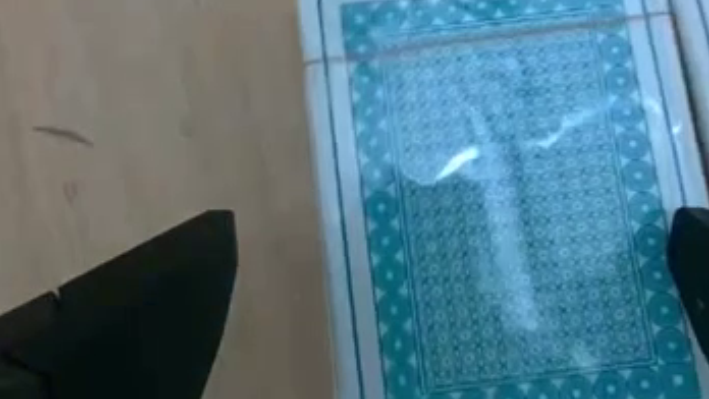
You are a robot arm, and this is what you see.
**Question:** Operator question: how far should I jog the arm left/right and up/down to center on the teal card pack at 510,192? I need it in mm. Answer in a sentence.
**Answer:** Slide 10mm to the right and 5mm up.

